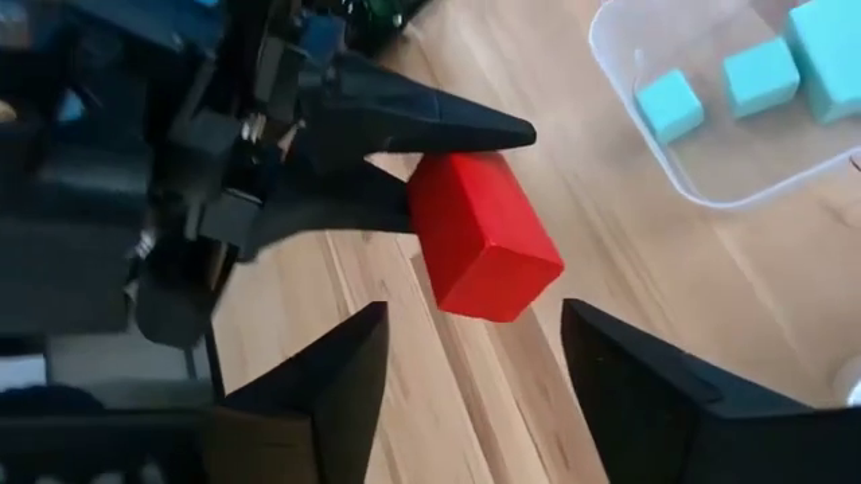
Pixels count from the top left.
**Question:** When handing tools across in bottom-to-top image order, which of the red block near (491, 256) or the small solid teal block near (667, 102) passes over last?
Options: the small solid teal block | the red block
**Answer:** the small solid teal block

**Question:** For a person standing opposite the camera and facing it, which side of the small solid teal block near (667, 102) is the red block near (491, 256) on from their point of view, right or left?
Options: left | right
**Answer:** right

**Question:** If the arm must grab whichever item is horizontally nearer the left edge of the image, which does it take, the red block near (491, 256) or the small solid teal block near (667, 102)?
Options: the red block | the small solid teal block
**Answer:** the red block

**Question:** With +z pointing forward from the camera, does the small solid teal block near (667, 102) have the greater z coordinate compared with the red block near (491, 256)?
Options: yes | no
**Answer:** yes

